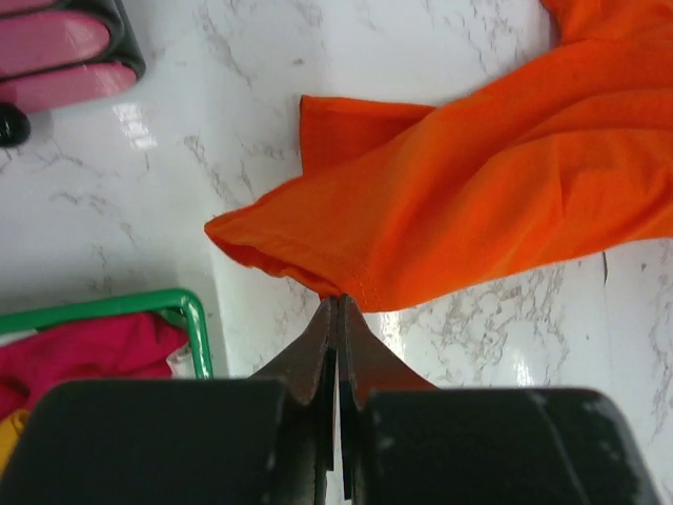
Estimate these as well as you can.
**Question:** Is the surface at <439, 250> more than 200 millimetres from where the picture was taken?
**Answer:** Yes

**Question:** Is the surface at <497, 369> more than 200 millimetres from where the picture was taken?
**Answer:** Yes

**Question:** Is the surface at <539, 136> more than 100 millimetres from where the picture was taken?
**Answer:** Yes

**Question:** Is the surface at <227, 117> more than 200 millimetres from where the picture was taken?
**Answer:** Yes

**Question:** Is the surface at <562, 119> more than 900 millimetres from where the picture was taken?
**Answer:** No

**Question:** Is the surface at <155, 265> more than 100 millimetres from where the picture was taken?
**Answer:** Yes

